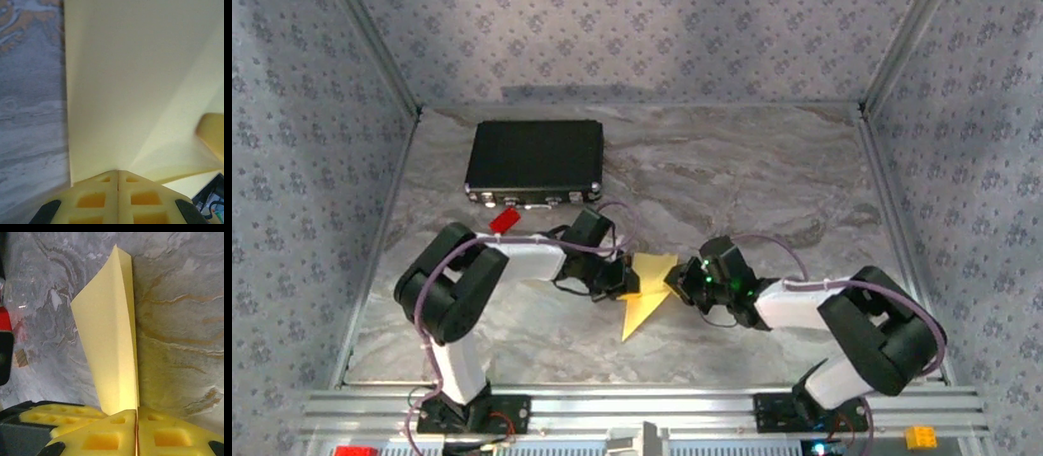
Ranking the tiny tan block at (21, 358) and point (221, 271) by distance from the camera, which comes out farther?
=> The tiny tan block at (21, 358)
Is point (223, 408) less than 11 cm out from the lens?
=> Yep
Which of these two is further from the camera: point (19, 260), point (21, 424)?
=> Point (19, 260)
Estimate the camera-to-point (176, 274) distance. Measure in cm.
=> 8.1 cm
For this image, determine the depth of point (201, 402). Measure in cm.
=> 9.0 cm
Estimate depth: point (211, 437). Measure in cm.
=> 6.4 cm
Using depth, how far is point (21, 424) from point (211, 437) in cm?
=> 11.4 cm
